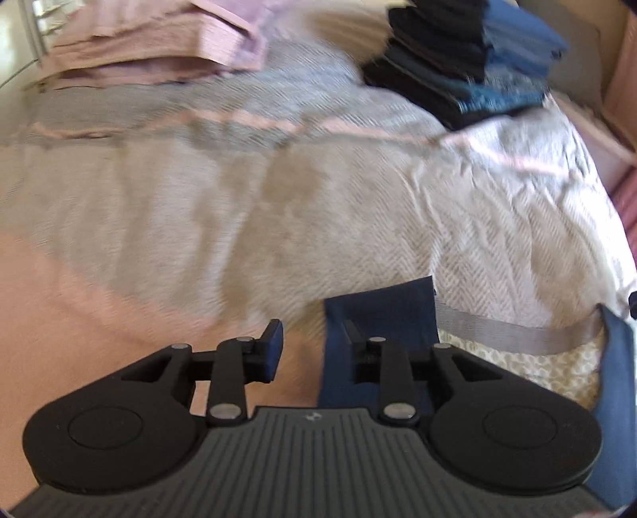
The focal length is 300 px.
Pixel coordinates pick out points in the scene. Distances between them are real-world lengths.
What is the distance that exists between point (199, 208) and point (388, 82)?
333mm

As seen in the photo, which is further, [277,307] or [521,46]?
[521,46]

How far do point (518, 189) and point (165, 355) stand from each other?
13.04 inches

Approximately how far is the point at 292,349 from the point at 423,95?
37.4 cm

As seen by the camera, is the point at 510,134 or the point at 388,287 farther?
the point at 510,134

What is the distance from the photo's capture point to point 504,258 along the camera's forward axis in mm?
205

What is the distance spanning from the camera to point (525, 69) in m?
0.323

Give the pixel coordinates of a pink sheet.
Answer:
(80, 326)

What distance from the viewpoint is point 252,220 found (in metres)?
0.244

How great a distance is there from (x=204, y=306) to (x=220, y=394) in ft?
0.507

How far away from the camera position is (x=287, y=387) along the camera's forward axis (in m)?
0.175

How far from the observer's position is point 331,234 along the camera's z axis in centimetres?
22.5

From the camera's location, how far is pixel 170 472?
1.51 inches

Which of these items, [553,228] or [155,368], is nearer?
[155,368]

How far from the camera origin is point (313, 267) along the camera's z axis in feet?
0.695

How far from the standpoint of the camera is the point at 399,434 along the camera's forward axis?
52 mm

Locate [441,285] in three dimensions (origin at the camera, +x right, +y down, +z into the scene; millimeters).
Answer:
(90, 22, 201)

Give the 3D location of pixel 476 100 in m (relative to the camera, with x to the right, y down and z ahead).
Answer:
(0.221, -0.214, 0.328)
